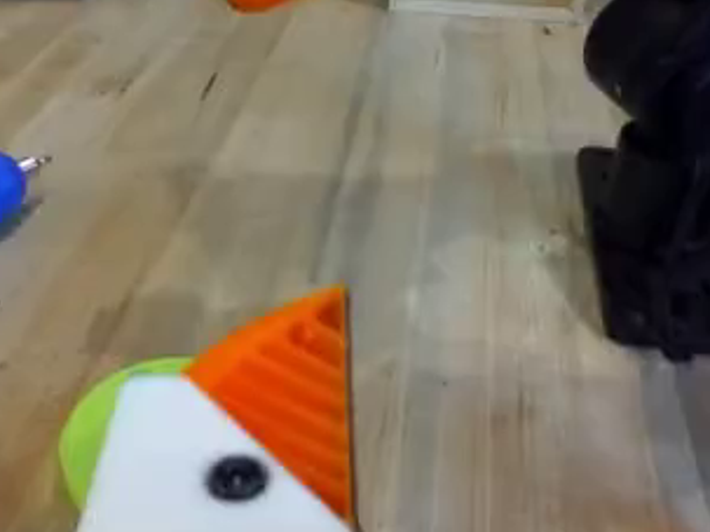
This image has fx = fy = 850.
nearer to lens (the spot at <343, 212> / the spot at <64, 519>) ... the spot at <64, 519>
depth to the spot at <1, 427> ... 367 millimetres
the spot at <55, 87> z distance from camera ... 644 millimetres
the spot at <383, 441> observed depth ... 371 millimetres
